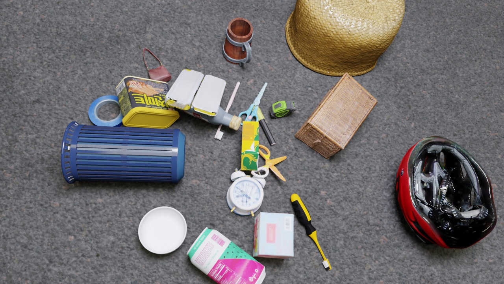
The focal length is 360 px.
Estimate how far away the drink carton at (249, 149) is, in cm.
89.5
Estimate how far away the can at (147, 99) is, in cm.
88.8
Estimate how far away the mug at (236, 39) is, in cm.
98.8
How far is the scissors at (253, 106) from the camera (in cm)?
96.6
